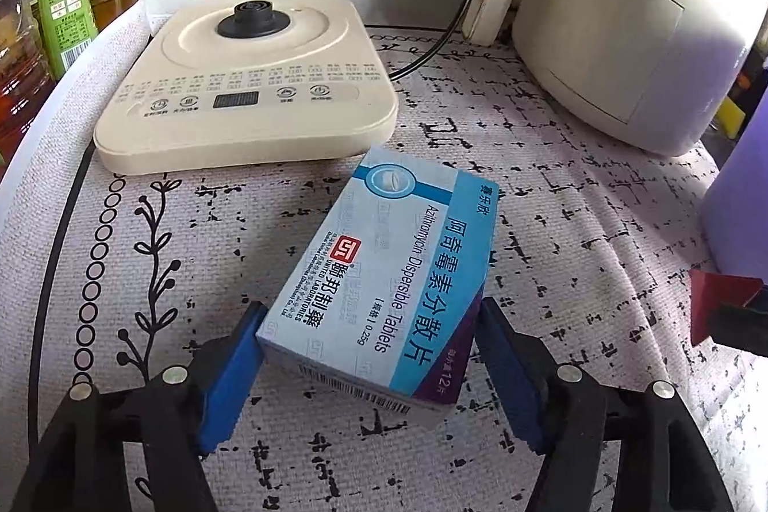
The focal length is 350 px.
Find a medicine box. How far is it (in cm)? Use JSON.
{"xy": [375, 311], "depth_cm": 10.6}
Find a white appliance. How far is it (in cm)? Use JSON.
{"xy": [279, 77], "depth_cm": 18.5}
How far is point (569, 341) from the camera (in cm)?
13.4
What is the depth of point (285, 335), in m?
0.099
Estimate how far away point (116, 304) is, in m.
0.119
